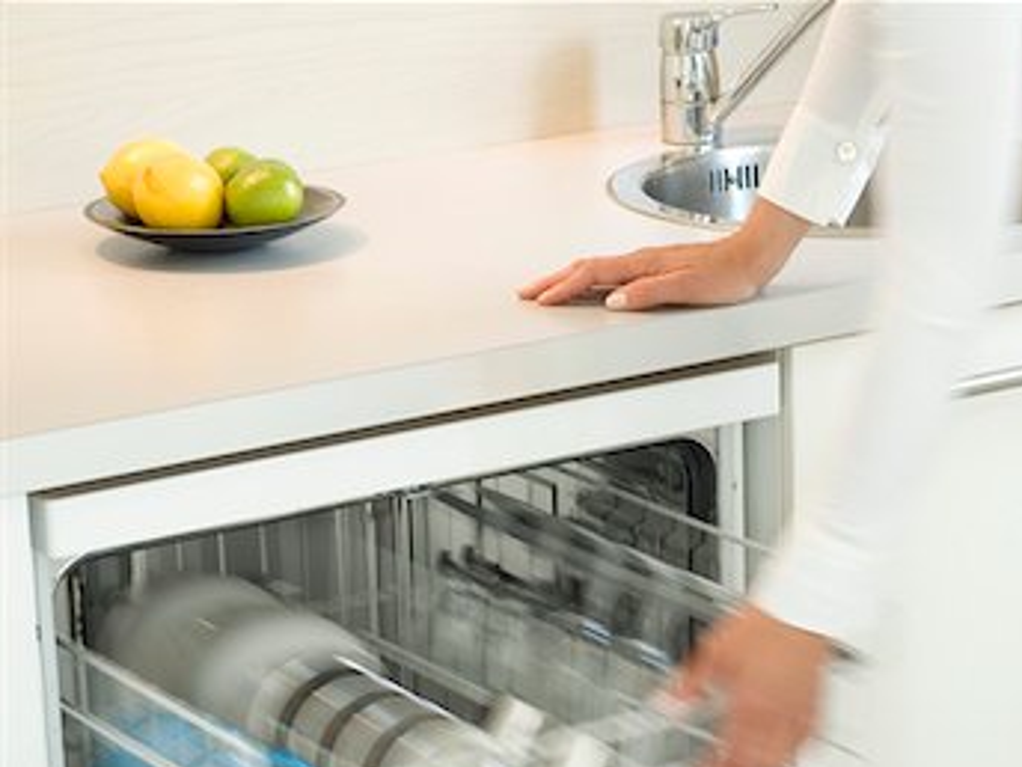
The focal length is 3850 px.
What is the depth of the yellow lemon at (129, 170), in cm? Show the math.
Endpoints: (170, 142), (122, 213)
True span ~ 7.3 cm
Span in pixels = sqrt((170 - 122)**2 + (213 - 142)**2) = 86 px
Depth = focal length * true span / span in pixels = 3850 * 7.3 / 86 = 326.8 cm
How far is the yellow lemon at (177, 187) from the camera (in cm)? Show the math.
Endpoints: (131, 192), (223, 192)
True span ~ 7.8 cm
Span in pixels = 223 - 131 = 92 px
Depth = focal length * true span / span in pixels = 3850 * 7.8 / 92 = 326.4 cm
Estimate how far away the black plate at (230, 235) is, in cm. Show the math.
Endpoints: (86, 217), (344, 204)
True span ~ 21.7 cm
Span in pixels = sqrt((344 - 86)**2 + (217 - 204)**2) = 258 px
Depth = focal length * true span / span in pixels = 3850 * 21.7 / 258 = 323.8 cm
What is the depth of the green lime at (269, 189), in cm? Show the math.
Endpoints: (224, 192), (305, 192)
True span ~ 6.9 cm
Span in pixels = 305 - 224 = 81 px
Depth = focal length * true span / span in pixels = 3850 * 6.9 / 81 = 328.0 cm
